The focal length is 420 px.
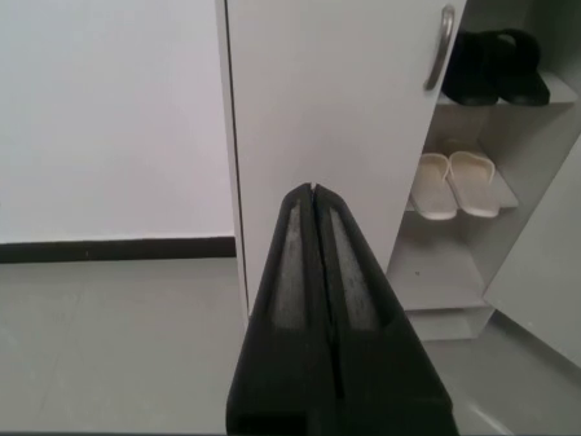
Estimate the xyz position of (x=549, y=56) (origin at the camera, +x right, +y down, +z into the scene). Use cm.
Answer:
(38.1, -23.9, 63.4)

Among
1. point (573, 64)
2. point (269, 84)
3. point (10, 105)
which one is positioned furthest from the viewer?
point (10, 105)

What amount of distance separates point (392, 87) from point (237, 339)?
0.617 m

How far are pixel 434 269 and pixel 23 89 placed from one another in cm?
82.2

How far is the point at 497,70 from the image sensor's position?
594 mm

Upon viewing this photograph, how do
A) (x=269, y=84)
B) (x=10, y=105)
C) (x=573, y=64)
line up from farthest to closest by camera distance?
(x=10, y=105), (x=573, y=64), (x=269, y=84)

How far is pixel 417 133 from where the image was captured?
1.661 feet

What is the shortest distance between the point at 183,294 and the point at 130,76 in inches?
18.79

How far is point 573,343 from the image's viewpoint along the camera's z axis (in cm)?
70.8

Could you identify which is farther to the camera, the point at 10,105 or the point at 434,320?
the point at 434,320

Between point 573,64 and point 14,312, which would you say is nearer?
point 573,64

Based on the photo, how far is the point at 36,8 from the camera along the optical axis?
61.8 cm

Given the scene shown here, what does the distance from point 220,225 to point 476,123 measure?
22.36 inches

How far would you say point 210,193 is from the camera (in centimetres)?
88.9

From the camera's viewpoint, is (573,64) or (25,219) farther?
(25,219)

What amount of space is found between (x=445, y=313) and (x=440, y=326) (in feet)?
0.108

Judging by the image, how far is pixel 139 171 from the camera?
32.83 inches

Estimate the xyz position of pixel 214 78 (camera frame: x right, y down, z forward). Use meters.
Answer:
(-0.129, -0.234, 0.706)

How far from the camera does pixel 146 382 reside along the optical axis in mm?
815

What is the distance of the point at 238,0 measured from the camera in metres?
0.381

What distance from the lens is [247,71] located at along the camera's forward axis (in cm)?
42.9

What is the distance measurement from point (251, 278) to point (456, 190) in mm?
368

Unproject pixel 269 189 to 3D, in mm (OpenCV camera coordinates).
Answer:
(-27, -36, 544)
